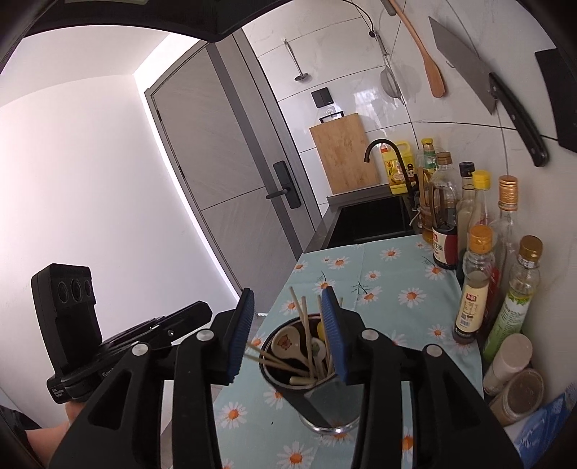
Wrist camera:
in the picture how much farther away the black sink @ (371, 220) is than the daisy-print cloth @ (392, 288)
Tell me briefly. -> About 22.9 inches further away.
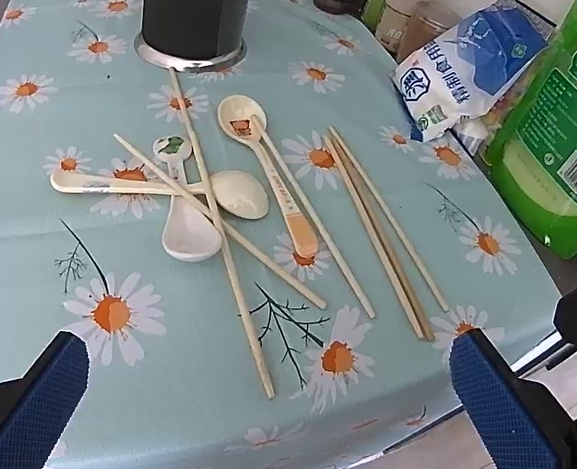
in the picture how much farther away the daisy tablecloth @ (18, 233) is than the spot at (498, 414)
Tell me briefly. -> About 7.0 inches further away.
